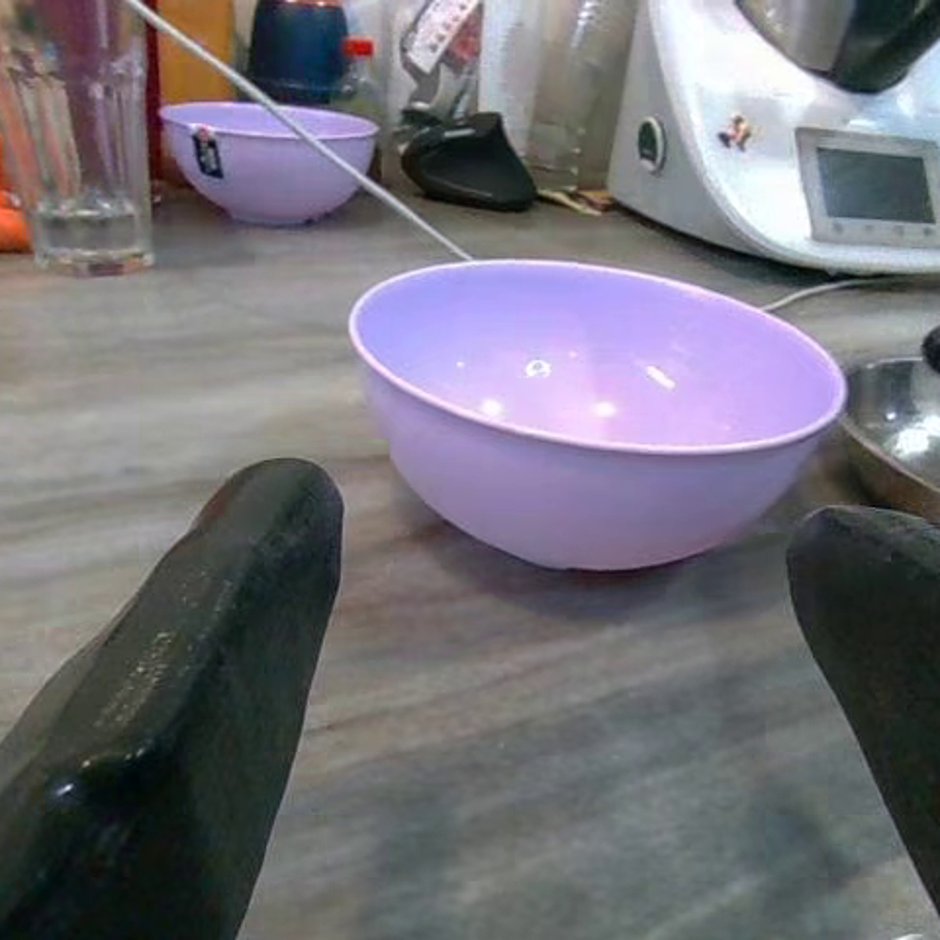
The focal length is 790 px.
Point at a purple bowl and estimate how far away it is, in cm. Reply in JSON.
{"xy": [594, 412], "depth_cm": 28.6}
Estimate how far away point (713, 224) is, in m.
0.540
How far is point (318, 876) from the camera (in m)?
0.143
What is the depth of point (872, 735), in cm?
8.8
